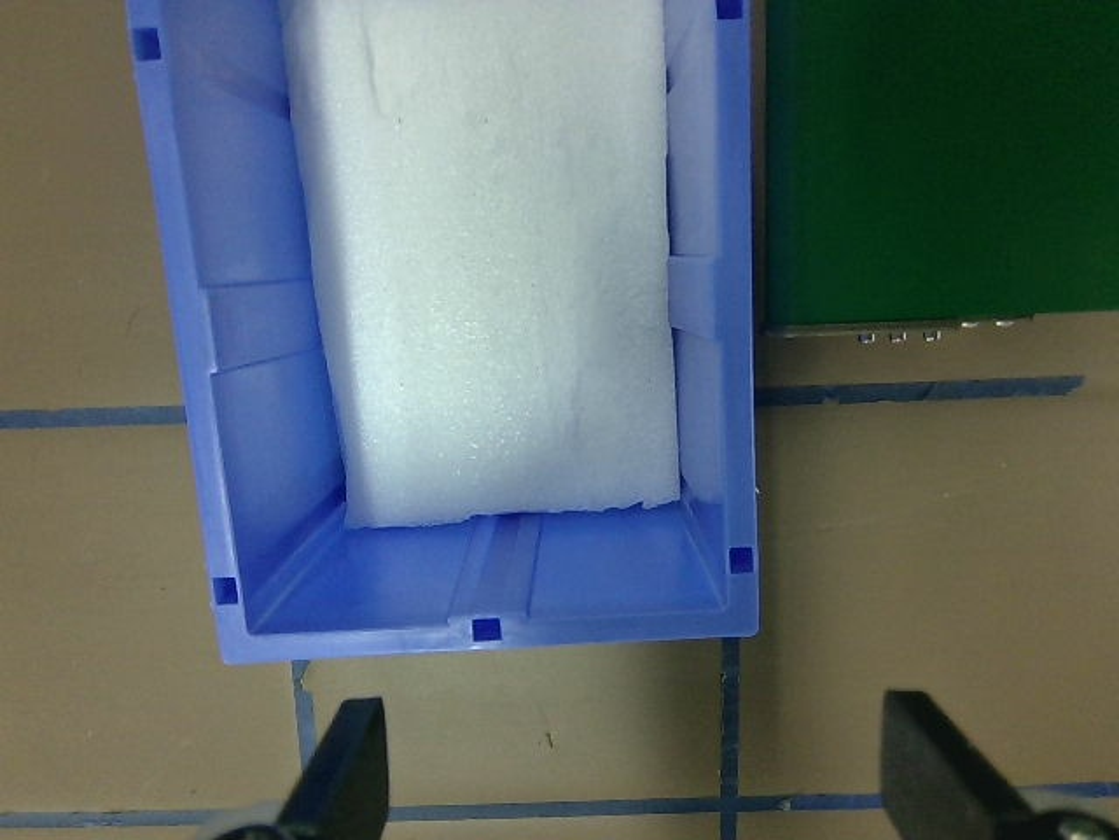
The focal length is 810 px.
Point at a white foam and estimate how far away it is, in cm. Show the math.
Location: (479, 139)
Edge pixels: (313, 264), (666, 251)
Size in the image = sqrt((666 - 313)^2 + (264 - 251)^2) = 353 px
Physical size: about 16.6 cm
Depth = focal length * physical size / size in the image = 810 * 16.6 / 353 = 38.1 cm
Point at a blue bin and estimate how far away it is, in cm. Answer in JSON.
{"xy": [305, 587], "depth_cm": 35.1}
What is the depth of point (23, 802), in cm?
48.3
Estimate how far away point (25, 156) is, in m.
0.40
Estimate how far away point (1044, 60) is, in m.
0.33
